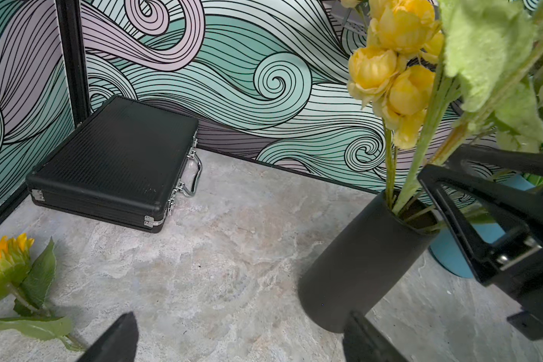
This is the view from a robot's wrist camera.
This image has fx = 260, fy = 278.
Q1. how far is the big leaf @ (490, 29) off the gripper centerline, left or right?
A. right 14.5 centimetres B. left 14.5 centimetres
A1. A.

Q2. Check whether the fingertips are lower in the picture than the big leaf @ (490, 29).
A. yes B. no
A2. A.

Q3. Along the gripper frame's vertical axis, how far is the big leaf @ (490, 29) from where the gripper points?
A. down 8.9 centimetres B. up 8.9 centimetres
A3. B.

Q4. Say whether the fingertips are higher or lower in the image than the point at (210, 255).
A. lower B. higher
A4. A.

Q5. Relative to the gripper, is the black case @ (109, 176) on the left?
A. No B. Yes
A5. B.

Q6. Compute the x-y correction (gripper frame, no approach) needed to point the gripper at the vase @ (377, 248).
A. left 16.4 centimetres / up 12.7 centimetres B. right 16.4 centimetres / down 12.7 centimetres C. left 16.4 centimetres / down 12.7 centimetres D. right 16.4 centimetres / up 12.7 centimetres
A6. B.

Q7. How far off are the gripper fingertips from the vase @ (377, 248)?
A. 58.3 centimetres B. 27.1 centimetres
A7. B.

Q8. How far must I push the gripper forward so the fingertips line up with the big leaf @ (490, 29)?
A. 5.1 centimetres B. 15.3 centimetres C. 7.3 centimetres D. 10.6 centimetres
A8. D.

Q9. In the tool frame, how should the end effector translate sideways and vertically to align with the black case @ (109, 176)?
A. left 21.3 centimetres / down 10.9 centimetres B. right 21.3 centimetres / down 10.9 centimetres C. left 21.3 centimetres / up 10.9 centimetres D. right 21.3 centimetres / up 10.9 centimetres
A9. A.

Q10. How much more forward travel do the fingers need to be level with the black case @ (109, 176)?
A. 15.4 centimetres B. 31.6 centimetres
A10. B.

